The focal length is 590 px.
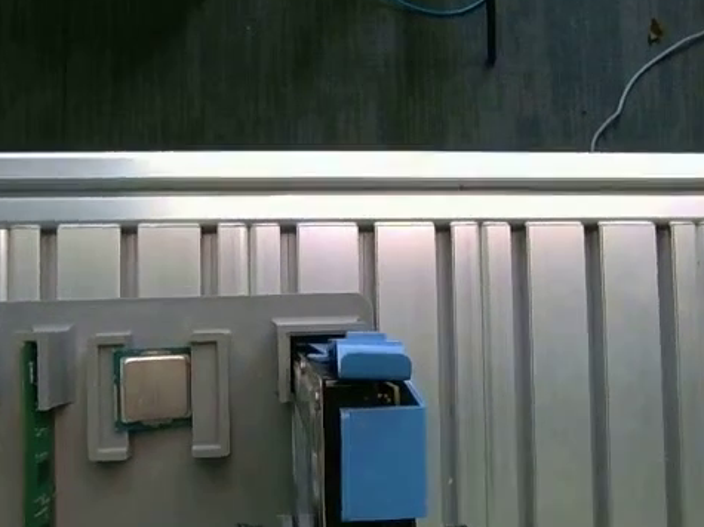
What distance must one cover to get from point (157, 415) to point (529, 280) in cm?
19.6

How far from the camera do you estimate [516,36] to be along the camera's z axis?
1202mm

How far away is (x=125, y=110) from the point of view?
1.068m

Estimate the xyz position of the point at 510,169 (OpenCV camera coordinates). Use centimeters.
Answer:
(8.2, -4.8, 31.1)

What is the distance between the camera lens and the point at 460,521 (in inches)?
11.41

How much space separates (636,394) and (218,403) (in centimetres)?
21.4

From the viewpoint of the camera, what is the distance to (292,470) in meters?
0.273

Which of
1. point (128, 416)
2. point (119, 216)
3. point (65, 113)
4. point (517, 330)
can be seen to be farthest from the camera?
point (65, 113)

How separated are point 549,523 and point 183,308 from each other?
214mm

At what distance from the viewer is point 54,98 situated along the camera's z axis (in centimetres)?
105.5

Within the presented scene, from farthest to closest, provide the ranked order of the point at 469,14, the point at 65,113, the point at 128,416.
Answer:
the point at 469,14
the point at 65,113
the point at 128,416

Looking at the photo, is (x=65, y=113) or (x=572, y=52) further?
(x=572, y=52)

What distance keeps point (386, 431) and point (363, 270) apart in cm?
16.9

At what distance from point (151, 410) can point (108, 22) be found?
1.037m

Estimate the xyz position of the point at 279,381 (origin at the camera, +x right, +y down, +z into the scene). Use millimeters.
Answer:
(-33, 54, 265)

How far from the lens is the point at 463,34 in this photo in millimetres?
1182

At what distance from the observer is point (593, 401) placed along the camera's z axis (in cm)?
30.8

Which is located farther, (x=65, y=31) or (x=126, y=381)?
(x=65, y=31)

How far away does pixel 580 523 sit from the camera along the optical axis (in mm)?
298

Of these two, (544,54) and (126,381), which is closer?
(126,381)

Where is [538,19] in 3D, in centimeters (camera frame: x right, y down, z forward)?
(37.2, -48.6, 121.4)

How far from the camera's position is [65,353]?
0.263 m

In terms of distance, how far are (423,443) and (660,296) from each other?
235mm
